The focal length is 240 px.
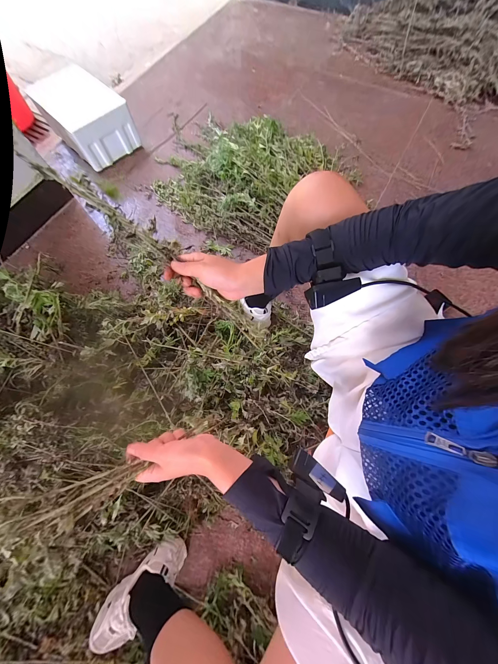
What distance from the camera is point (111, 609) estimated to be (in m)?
0.533

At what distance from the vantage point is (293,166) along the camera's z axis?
0.816 metres

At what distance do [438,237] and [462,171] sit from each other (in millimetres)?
1202

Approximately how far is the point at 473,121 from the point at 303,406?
151.3 centimetres

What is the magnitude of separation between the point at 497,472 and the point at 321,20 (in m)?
2.147

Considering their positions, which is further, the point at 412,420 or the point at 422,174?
the point at 422,174

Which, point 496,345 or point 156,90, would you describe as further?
point 156,90

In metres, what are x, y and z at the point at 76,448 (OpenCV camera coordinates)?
(-0.384, 0.260, 0.542)

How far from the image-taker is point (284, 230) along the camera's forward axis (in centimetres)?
44.2

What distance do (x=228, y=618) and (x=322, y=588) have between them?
1.695ft

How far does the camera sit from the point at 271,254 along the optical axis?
0.326 m

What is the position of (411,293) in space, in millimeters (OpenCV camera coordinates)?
(247, -58, 371)

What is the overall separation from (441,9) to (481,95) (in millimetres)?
433

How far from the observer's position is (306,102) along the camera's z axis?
1141mm

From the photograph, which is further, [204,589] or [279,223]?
[204,589]

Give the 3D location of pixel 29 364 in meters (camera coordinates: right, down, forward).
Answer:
(-0.558, 0.084, 0.619)

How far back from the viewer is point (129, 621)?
49.0cm

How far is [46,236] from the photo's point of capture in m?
0.963

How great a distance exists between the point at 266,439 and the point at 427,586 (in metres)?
0.409

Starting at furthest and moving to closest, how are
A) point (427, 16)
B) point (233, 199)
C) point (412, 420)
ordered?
1. point (427, 16)
2. point (233, 199)
3. point (412, 420)

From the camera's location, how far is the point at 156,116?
1113 millimetres

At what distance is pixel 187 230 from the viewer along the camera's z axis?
3.108ft

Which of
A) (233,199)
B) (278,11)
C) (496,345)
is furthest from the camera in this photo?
(278,11)
